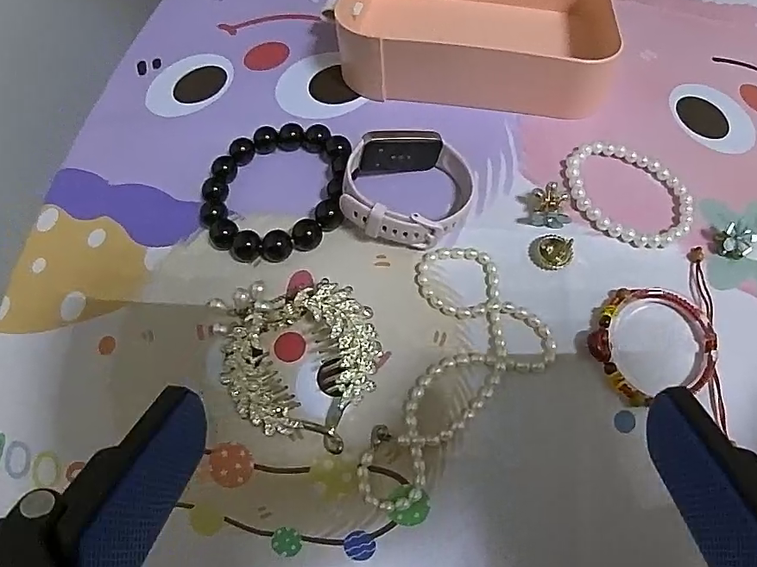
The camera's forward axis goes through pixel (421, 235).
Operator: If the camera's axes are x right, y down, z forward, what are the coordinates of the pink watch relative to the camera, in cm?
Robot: [-0.9, -4.8, 27.2]
